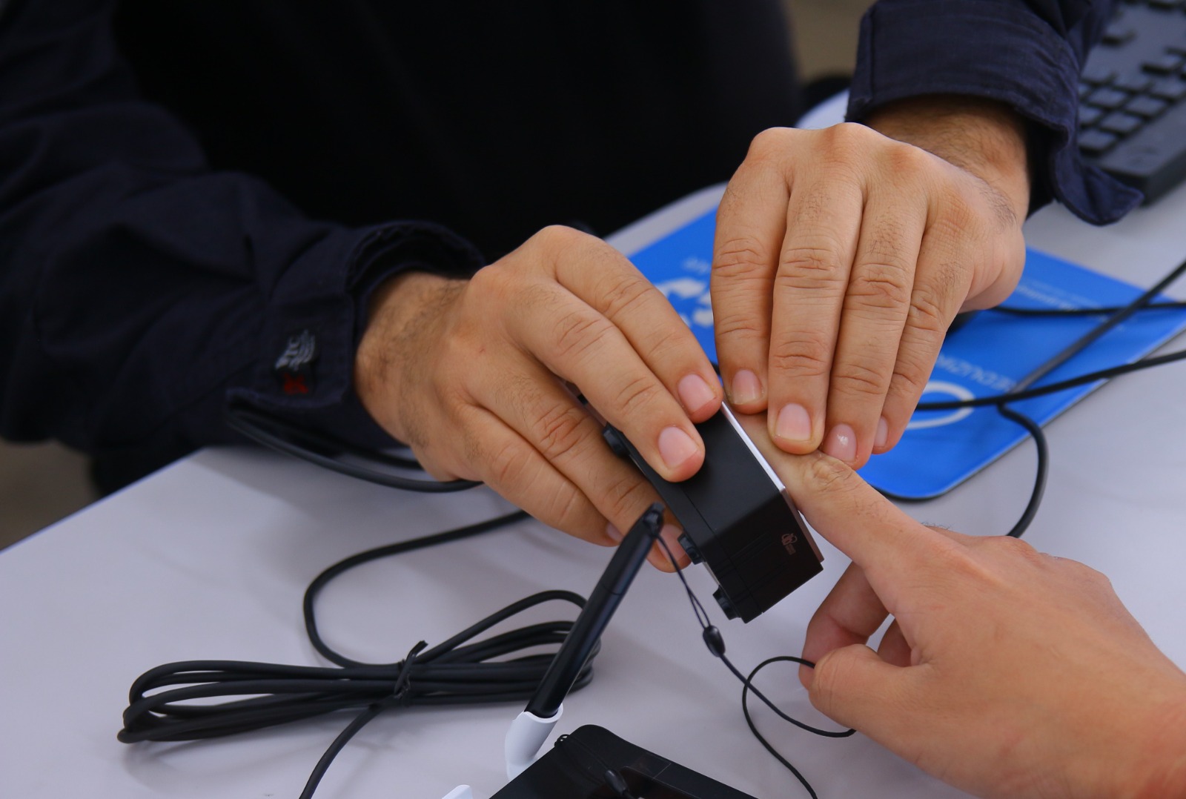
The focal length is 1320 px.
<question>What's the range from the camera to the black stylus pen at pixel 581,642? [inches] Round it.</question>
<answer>Maybe 19 inches.</answer>
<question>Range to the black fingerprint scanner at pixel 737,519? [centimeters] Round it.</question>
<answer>Roughly 51 centimeters from the viewpoint.</answer>
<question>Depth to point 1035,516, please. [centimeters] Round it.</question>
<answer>It's roughly 60 centimeters from the lens.</answer>
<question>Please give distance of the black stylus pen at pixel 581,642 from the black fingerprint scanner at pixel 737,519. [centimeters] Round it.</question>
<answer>Looks like 8 centimeters.</answer>
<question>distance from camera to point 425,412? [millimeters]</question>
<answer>Looks like 642 millimeters.</answer>
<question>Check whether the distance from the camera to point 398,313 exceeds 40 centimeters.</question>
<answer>yep</answer>
